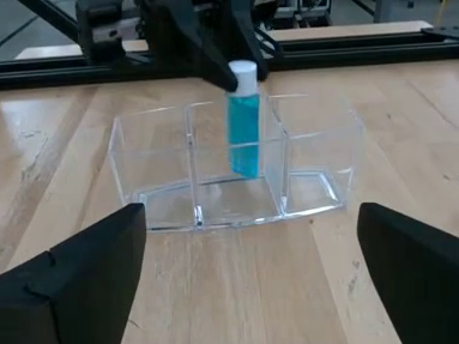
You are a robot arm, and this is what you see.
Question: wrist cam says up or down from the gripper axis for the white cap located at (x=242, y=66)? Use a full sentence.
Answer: Pointing the TCP at the white cap located at (x=242, y=66) means moving it in the image up.

